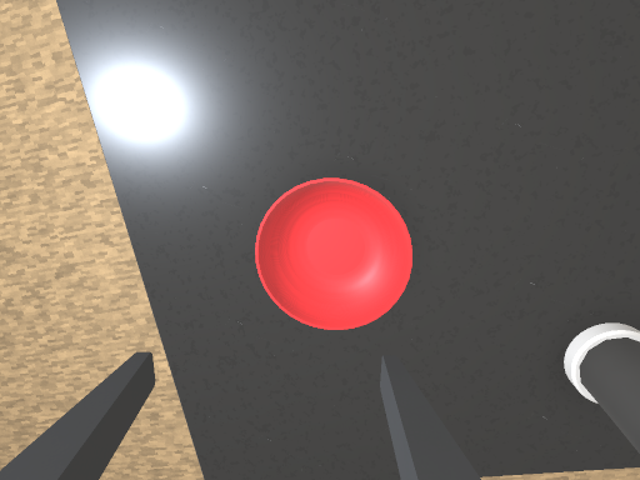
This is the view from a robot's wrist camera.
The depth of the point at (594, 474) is 114.6 centimeters.
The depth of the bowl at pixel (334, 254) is 45.3 centimeters.
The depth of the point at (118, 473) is 136.5 centimeters.
